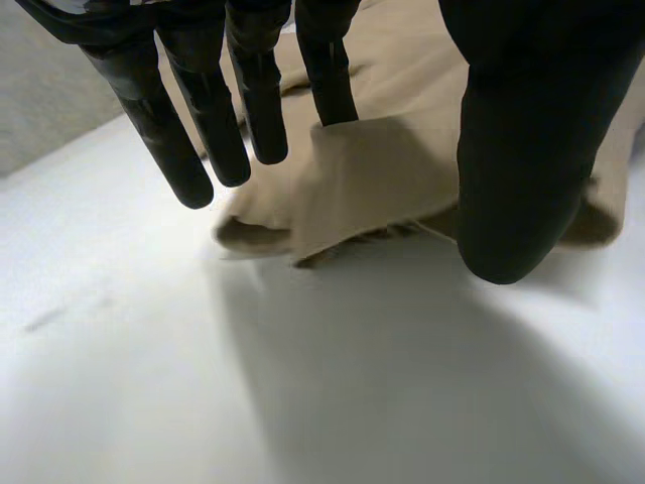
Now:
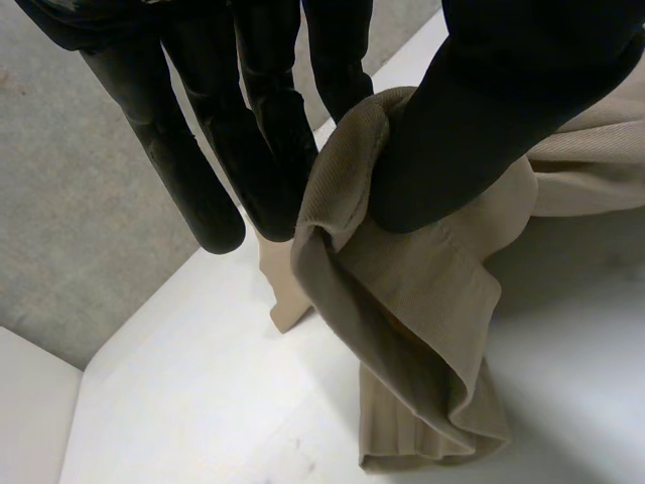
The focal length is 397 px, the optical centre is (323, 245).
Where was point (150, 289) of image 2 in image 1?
[72, 134]
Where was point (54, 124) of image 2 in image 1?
out of view
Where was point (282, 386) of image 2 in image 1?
[129, 229]
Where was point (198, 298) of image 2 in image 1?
[107, 147]
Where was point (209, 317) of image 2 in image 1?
[107, 163]
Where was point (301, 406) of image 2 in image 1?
[133, 248]
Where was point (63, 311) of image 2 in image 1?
out of view
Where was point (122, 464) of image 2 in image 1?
out of view
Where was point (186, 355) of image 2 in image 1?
[66, 193]
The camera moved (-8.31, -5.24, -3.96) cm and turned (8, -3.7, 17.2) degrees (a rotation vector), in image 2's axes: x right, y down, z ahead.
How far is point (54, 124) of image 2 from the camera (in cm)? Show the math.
Same point in image 1: out of view, so can't triangulate
Depth ≈ 64.7 cm
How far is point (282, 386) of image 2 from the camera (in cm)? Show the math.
Same point in image 1: (129, 229)
Lens distortion: small
Corrected for the turn = (129, 229) rotated by (-8, 3.7, -17.2) degrees = (169, 337)
Shift in x = 169 − 282 = -113 px
Pixels from centre = 169 − 323 = -154 px
Depth = (focal length × move right − pixels from centre × move ahead) ÷ shift = (397 × (-8.31) − (-154) × (-3.96)) ÷ (-113) = (-3299.07 − 609.84) ÷ (-113) = -3908.91 ÷ (-113) = 34.6 cm
